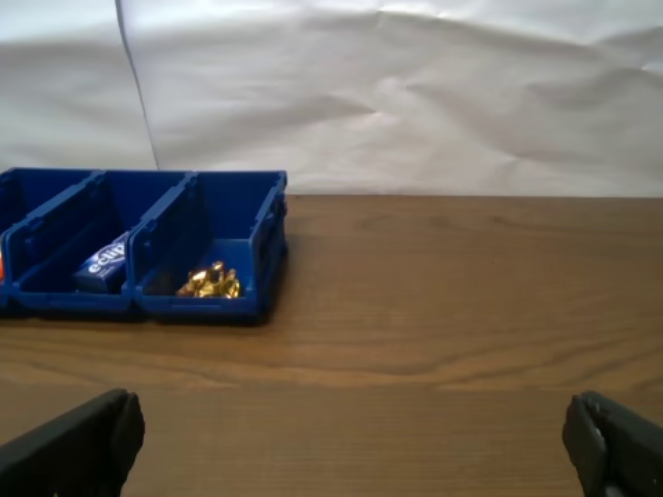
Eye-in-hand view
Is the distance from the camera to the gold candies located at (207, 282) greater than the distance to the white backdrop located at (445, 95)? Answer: No.
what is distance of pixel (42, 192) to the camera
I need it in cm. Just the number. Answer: 50.3
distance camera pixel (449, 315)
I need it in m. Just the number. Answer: 0.393
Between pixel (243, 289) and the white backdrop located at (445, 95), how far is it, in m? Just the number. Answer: 0.340
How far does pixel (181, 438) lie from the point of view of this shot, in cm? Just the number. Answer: 29.3
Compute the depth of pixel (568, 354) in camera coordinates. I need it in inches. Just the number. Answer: 13.6
